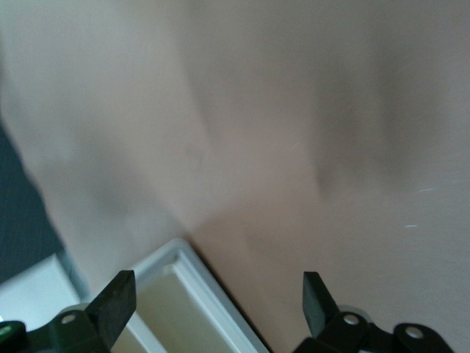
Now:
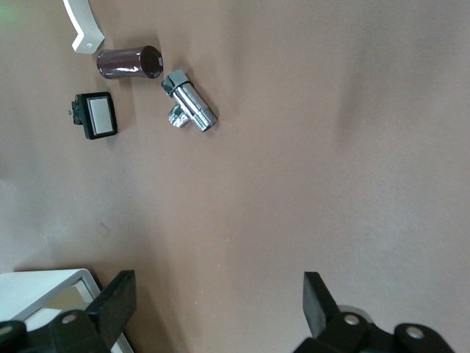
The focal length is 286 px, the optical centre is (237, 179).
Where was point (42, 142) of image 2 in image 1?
[87, 59]
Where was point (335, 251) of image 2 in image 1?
out of view
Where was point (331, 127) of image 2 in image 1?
out of view
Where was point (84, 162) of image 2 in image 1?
[139, 43]
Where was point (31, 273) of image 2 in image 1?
hidden
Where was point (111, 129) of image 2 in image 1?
out of view
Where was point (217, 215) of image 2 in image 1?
out of view
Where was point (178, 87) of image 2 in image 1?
out of view
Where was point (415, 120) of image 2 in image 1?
out of view
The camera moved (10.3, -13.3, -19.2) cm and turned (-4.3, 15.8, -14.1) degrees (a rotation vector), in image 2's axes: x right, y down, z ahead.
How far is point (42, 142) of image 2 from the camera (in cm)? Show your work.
Same point in image 1: (87, 59)
Lens distortion: small
Corrected for the turn = (87, 59) rotated by (4.3, -15.8, 14.1) degrees = (6, -48)
Disparity in y = -48 - 142 = -190 px
Pixels from centre = -48 - 179 = -227 px
Depth = (focal length * move down - pixels from centre * move ahead) / disparity = (286 * (-13.3) - (-227) * (-19.2)) / (-190) = (-3803.8 - 4358.4) / (-190) = -8162.2 / (-190) = 43.0 cm
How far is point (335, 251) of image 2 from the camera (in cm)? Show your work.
Same point in image 1: out of view, so can't triangulate
Depth ~ 26.1 cm
